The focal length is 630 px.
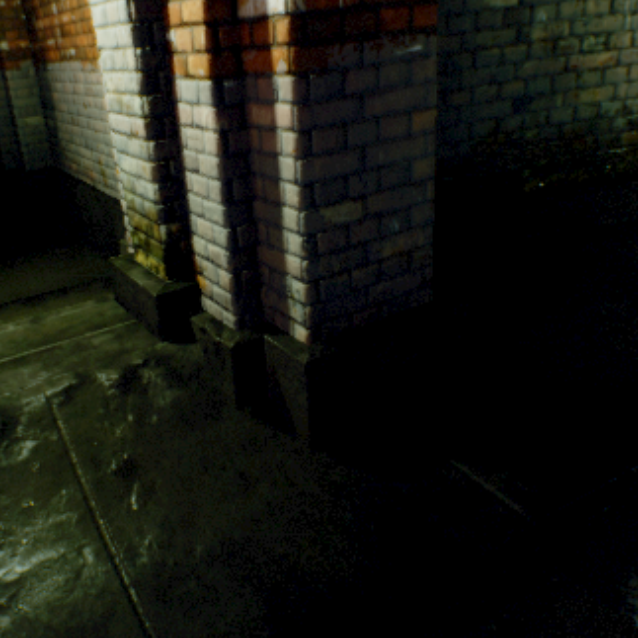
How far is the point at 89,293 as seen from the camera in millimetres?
4201

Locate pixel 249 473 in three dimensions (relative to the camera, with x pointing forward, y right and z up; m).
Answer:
(2.41, -0.28, -0.57)

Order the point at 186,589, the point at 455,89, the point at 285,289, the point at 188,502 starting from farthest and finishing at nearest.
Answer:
the point at 455,89 > the point at 285,289 > the point at 188,502 > the point at 186,589

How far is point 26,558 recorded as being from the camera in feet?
6.59

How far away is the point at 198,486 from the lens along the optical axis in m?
2.33

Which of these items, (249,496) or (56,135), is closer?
(249,496)

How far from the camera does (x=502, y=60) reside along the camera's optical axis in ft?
11.2

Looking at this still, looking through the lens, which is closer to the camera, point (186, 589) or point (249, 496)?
point (186, 589)

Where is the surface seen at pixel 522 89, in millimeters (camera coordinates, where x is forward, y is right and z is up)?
(3550, 1071, 1259)

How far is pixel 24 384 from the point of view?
8.10 ft

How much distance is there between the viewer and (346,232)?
95.1 inches

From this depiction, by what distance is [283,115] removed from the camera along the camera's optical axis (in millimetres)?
2158

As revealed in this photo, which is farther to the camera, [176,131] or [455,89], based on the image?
[455,89]

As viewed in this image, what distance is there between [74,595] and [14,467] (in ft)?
1.76

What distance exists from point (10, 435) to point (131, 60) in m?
1.55

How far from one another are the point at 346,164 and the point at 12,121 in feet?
17.1

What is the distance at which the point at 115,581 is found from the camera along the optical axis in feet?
6.52

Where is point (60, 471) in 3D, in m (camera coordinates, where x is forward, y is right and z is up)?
(2.24, -0.96, -0.55)

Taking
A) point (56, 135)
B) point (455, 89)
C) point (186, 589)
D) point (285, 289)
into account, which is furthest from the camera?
point (56, 135)

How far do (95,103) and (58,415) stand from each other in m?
3.13

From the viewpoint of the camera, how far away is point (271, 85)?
2.16m

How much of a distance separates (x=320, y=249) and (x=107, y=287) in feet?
8.01

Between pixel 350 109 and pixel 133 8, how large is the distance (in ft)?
3.11
